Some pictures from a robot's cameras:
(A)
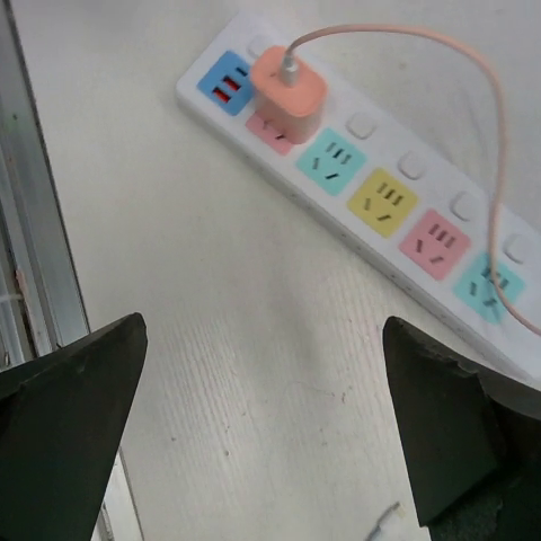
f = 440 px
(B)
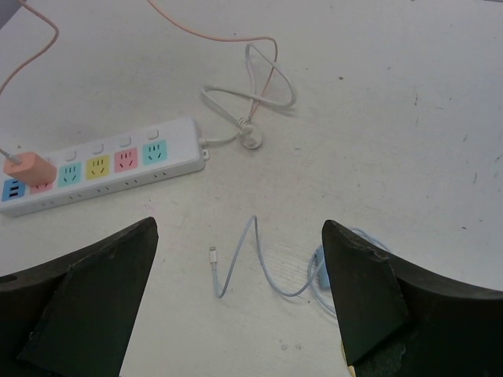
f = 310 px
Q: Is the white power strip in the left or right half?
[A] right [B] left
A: B
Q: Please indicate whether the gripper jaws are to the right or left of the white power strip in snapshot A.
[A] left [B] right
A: A
